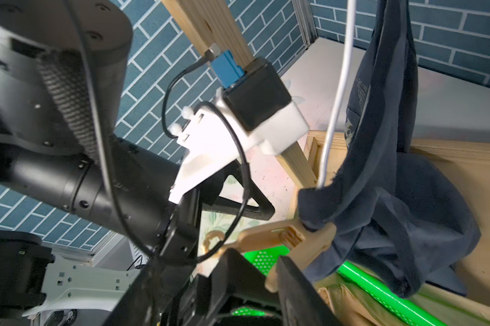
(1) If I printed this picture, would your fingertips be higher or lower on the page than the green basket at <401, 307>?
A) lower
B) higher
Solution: B)
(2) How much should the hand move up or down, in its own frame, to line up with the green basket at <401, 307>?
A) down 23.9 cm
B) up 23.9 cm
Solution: A)
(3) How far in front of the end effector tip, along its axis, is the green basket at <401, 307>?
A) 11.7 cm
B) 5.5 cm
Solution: A)
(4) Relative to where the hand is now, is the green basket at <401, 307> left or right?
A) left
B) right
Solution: B)
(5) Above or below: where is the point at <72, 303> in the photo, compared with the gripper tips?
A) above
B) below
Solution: B)
